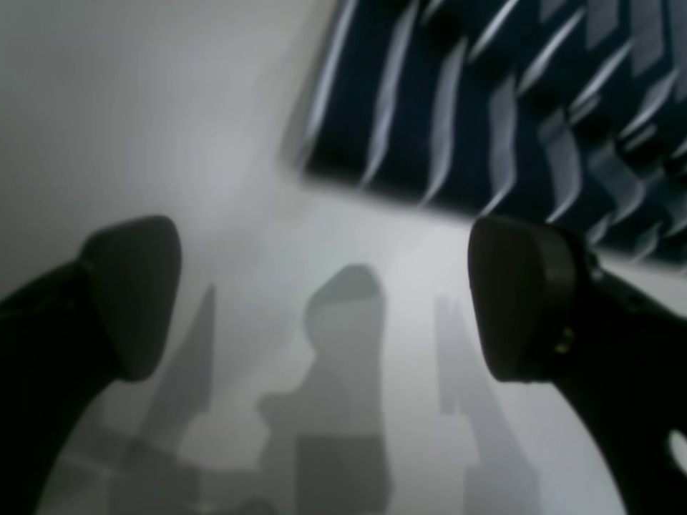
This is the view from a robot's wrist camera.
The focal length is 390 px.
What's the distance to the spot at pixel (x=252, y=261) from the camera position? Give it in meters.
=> ~0.157 metres
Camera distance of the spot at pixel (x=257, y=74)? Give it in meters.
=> ~0.171 metres
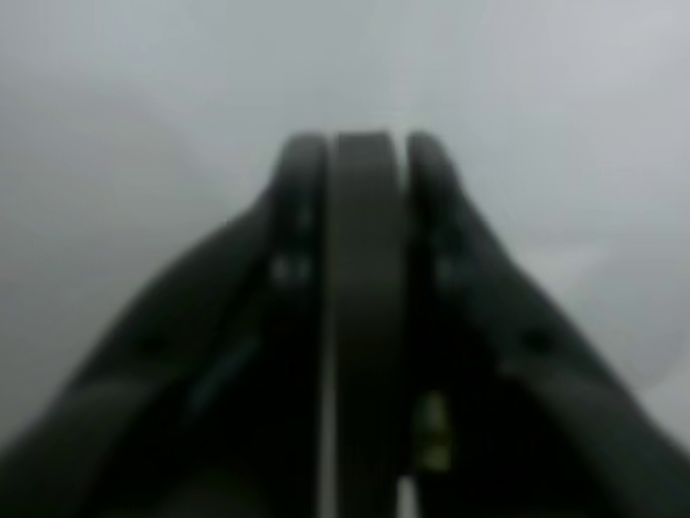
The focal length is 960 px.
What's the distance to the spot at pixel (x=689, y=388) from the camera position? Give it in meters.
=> ~0.135 metres
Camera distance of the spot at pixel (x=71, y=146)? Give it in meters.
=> ~0.139 metres
